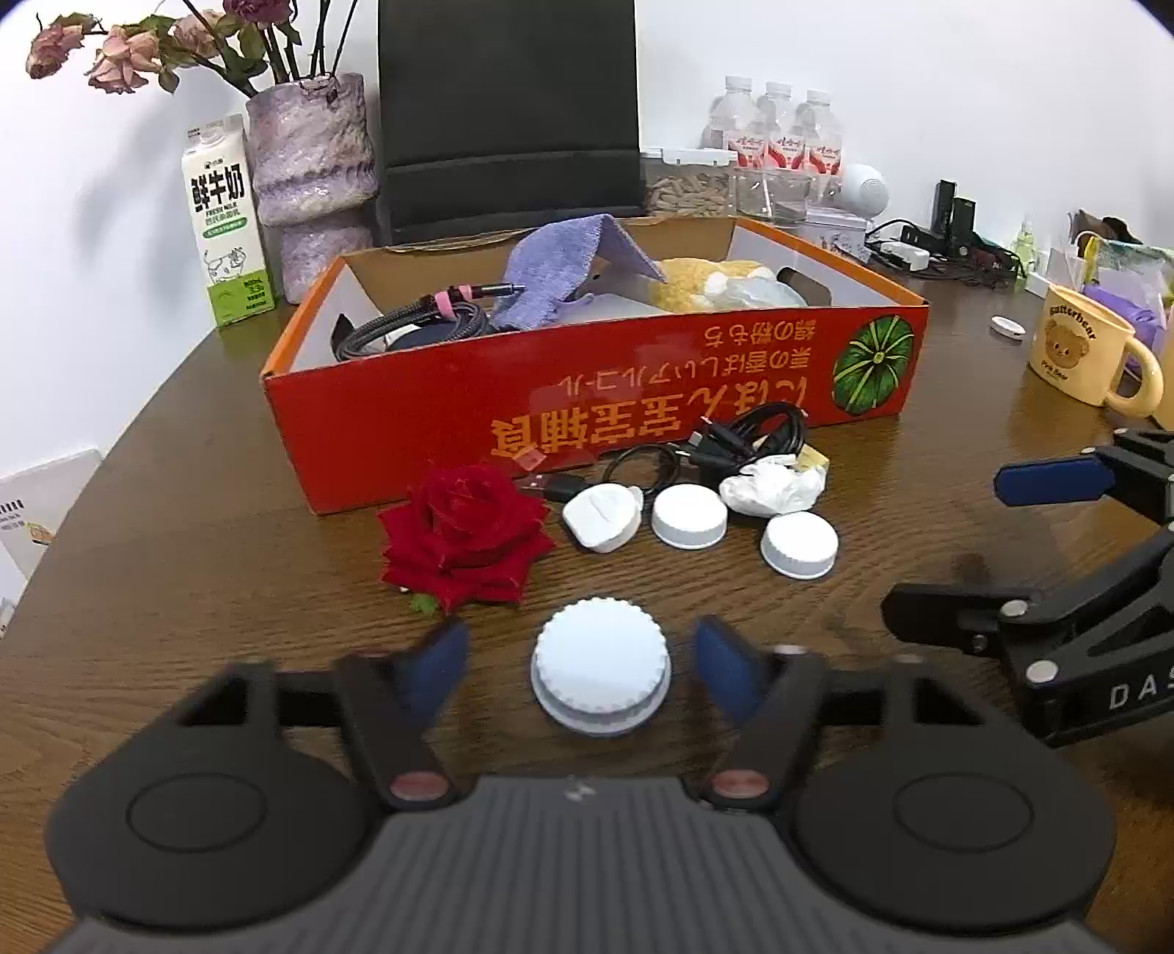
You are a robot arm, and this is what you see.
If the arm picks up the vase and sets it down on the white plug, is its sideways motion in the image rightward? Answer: yes
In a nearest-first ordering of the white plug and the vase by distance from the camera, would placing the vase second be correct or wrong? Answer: correct
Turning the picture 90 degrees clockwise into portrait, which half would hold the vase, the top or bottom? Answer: top
